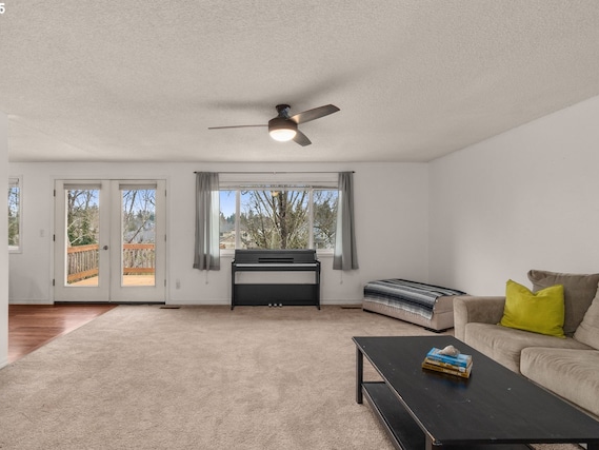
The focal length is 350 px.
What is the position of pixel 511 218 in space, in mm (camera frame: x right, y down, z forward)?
(2280, -68, 3863)

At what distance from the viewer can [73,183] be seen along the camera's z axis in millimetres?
5728

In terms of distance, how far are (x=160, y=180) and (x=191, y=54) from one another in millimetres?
4022

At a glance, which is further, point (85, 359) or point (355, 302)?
point (355, 302)

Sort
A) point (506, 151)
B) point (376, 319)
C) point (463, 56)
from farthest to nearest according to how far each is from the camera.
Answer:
point (376, 319) → point (506, 151) → point (463, 56)

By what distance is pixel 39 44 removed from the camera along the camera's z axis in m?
1.99

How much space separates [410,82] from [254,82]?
1132 mm

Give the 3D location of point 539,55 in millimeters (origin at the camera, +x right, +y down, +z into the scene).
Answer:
(1460, -1031, 2183)

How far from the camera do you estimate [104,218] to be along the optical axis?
5725mm

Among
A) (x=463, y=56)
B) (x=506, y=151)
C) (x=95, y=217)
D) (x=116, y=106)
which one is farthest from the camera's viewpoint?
(x=95, y=217)

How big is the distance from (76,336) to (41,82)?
9.19 feet

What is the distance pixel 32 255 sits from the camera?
567cm

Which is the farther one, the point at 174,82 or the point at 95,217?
the point at 95,217

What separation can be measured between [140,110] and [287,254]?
3102 millimetres

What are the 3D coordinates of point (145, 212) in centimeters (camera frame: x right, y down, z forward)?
(-253, -21, 580)

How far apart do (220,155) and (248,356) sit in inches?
116

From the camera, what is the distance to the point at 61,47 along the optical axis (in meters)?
2.02

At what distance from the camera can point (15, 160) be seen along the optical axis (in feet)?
18.2

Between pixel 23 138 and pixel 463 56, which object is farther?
pixel 23 138

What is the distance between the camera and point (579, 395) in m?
1.95

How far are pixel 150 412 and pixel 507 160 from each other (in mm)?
4112

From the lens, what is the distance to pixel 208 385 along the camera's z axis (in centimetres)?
278

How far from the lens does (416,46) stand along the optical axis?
2.07 metres
